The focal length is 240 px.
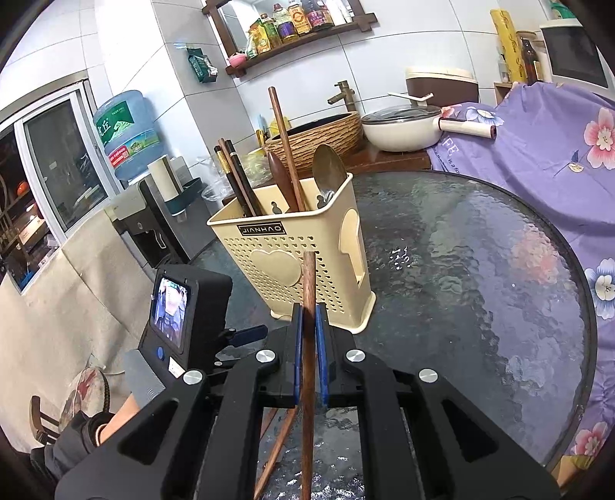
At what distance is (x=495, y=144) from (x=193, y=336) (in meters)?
0.731

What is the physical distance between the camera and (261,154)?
105.1 cm

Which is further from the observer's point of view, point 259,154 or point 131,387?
point 259,154

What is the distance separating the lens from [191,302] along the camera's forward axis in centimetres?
13.9

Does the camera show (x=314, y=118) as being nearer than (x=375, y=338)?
No

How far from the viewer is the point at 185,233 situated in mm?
916

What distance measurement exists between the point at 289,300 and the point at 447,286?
0.626ft

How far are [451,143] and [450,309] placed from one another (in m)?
0.578

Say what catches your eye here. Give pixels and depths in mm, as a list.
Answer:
- cream utensil holder [292, 260]: 206 mm

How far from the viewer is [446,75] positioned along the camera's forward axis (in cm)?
57.4

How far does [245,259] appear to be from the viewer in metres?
0.242

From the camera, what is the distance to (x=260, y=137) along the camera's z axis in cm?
111.0

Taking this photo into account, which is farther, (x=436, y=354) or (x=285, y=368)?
(x=436, y=354)

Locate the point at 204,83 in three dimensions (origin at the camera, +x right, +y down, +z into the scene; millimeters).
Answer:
(-467, -746, 803)

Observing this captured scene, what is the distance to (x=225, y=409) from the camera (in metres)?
0.052

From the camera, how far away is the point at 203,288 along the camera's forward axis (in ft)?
0.463

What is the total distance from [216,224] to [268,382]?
0.184 m

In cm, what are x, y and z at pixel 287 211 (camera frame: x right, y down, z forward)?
(-2.1, -3.7, 23.8)
